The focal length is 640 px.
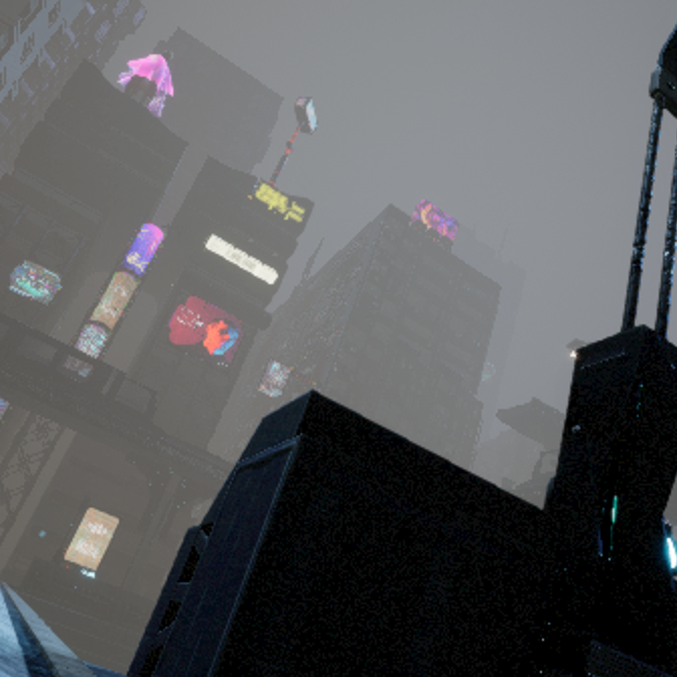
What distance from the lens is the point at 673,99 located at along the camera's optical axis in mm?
5693

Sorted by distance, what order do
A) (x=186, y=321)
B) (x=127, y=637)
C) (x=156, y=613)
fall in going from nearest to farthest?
(x=156, y=613) → (x=127, y=637) → (x=186, y=321)

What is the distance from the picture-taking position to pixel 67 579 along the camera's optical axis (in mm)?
39727

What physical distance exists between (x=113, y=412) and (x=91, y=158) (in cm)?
2801

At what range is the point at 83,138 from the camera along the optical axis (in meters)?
61.4

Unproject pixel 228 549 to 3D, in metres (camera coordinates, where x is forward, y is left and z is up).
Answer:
(4.02, 0.70, -1.35)

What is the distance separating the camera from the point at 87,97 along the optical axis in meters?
62.3

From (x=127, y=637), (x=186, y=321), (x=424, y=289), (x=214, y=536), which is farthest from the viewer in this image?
(x=424, y=289)

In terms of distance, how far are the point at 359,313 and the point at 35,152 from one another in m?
33.8

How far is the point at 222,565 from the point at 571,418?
8.22 feet

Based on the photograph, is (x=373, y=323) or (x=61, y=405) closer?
(x=61, y=405)

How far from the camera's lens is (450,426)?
70.6 metres

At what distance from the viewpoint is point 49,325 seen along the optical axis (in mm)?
59894

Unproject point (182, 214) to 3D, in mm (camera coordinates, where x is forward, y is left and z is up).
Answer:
(63001, 15171, 11736)

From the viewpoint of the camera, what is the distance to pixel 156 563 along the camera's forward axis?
51918mm

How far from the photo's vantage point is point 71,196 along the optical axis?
5989 centimetres

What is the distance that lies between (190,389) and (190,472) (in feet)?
42.8

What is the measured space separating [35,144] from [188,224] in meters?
14.8

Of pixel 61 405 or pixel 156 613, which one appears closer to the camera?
pixel 156 613

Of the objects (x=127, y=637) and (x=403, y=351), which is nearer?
(x=127, y=637)

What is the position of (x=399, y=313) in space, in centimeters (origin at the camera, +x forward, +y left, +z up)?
(7231, -678, 254)

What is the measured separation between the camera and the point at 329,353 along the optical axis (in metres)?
66.8

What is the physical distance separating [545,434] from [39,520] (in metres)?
46.6
